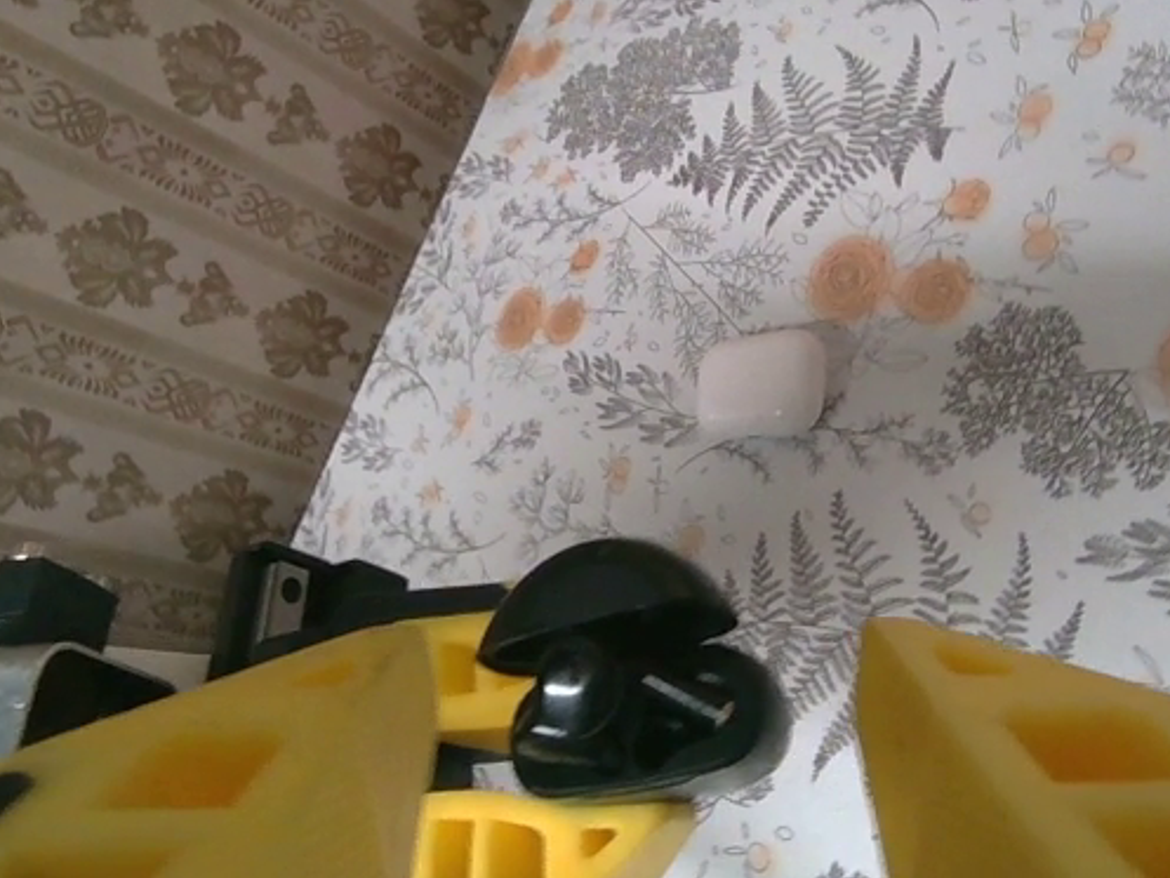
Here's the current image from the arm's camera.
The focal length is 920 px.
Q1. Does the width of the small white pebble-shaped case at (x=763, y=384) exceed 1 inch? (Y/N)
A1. Y

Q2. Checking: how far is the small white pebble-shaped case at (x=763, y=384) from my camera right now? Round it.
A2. 15 inches

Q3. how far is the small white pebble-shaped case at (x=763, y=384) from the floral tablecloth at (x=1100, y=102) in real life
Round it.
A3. 7 inches

